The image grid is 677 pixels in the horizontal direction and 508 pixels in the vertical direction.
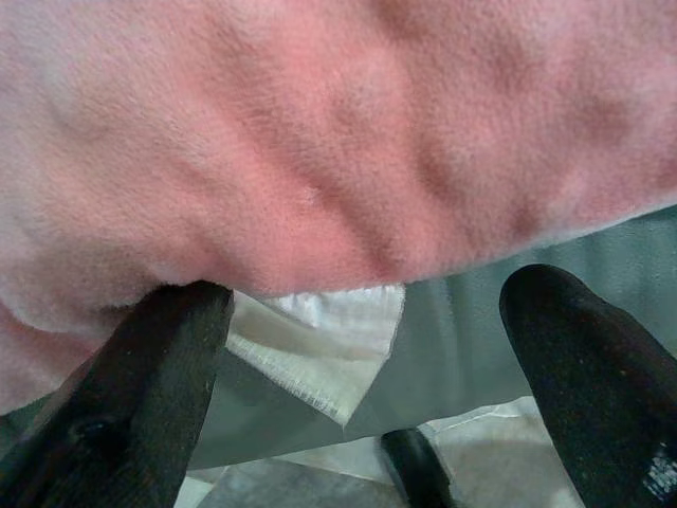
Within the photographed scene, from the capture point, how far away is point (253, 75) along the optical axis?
61 millimetres

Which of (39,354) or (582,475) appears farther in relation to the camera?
(39,354)

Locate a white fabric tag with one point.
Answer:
(316, 344)

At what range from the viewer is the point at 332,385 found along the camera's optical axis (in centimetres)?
15.1

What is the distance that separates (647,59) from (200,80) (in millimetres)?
63

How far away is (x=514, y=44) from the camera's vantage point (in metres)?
0.06

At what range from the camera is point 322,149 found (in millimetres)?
67

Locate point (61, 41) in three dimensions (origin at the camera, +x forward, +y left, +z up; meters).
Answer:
(0.061, 0.040, 0.030)

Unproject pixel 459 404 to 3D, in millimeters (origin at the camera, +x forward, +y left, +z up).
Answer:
(254, -68, -88)

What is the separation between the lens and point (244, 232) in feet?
0.24

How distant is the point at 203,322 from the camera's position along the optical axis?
80 millimetres

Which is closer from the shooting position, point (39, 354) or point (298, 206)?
point (298, 206)

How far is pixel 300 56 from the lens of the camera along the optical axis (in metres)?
0.06

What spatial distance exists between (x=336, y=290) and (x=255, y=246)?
1.9cm

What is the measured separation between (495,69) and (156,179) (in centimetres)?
5.3

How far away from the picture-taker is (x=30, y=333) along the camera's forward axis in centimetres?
9.8

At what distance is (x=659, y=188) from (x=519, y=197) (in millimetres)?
25
